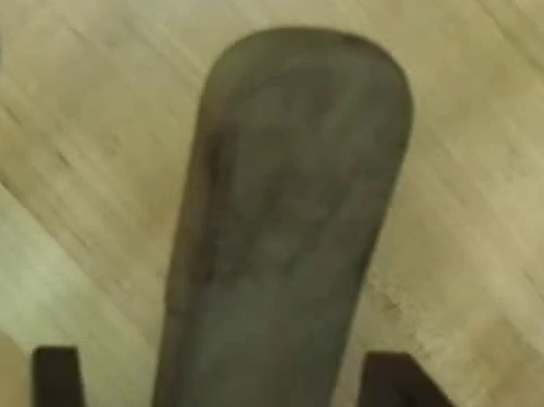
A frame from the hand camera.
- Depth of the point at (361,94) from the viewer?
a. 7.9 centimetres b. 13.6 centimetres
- b
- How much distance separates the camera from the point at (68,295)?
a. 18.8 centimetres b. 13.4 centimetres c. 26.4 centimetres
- c
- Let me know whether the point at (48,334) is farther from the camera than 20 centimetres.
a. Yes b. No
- a
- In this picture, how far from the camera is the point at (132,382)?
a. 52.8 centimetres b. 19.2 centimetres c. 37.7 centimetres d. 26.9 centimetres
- d
